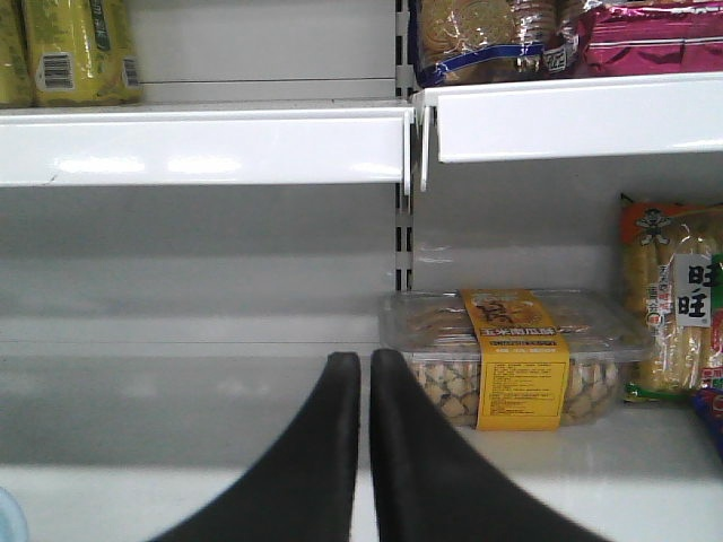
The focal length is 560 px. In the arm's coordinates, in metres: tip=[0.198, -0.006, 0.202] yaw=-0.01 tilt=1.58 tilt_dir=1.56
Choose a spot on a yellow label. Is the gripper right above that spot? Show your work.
Yellow label: at (508, 356)
Where the gripper would land: below the picture
Offset right in the picture: about 0.125 m
Offset up in the picture: about 0.304 m
Picture right, in the arm's axes = (cos(yaw), sin(yaw)) = (cos(-0.01), sin(-0.01)) = (1.000, -0.010)
Picture up, in the arm's axes = (-sin(yaw), cos(yaw)) = (0.010, 1.000)
Move = offset right * picture right + offset up * picture up = 0.125 * (1.000, -0.010) + 0.304 * (0.010, 1.000) = (0.128, 0.303) m
Goal = tip + move = (0.198, -0.006) + (0.128, 0.303) = (0.326, 0.297) m
Distance to move = sqrt(0.128^2 + 0.303^2) = 0.329 m
Lined up (within 0.02 m)? 0.329 >= 0.02, so no
